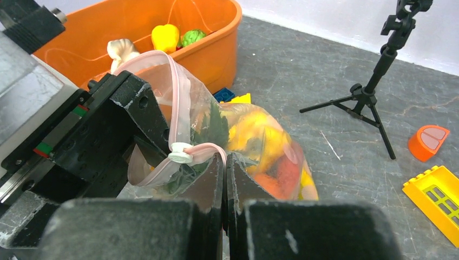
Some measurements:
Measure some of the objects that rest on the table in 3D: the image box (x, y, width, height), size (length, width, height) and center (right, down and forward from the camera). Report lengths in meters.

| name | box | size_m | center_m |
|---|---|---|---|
| orange toy block | [408, 125, 42, 37] | [0.065, 0.039, 0.033] | [0.344, 0.023, 0.412] |

